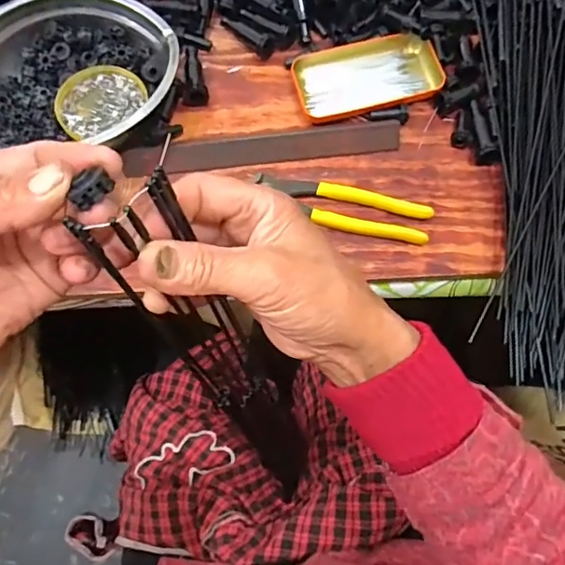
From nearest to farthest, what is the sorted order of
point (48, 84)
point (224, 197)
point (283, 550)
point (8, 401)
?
point (224, 197)
point (283, 550)
point (48, 84)
point (8, 401)

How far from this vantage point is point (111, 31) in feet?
1.713

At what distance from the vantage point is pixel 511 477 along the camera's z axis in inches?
11.01

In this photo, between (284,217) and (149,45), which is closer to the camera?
(284,217)

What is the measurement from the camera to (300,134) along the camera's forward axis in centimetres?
49.8

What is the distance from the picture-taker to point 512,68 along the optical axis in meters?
0.496

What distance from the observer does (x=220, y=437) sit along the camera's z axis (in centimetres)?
57.8

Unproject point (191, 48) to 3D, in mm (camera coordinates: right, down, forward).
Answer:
(-96, -249, 545)

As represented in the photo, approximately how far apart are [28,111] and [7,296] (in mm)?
343

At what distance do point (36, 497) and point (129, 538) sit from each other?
73.9 cm

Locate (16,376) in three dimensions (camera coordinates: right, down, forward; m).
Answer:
(-0.590, 0.207, 1.172)

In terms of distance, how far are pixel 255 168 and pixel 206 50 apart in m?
0.159

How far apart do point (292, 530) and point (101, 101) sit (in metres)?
0.441

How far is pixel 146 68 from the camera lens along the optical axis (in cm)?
51.0

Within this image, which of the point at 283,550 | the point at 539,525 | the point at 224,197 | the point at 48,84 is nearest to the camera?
the point at 224,197

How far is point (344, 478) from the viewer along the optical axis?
534 mm

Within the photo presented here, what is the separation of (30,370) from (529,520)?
3.761 ft

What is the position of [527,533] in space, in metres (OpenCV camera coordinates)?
(0.130, 0.133, 0.279)

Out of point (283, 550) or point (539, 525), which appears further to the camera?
point (283, 550)

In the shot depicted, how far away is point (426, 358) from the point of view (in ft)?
0.864

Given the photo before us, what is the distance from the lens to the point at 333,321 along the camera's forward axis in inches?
9.70

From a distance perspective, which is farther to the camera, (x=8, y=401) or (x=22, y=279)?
(x=8, y=401)

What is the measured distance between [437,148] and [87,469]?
103.0 cm
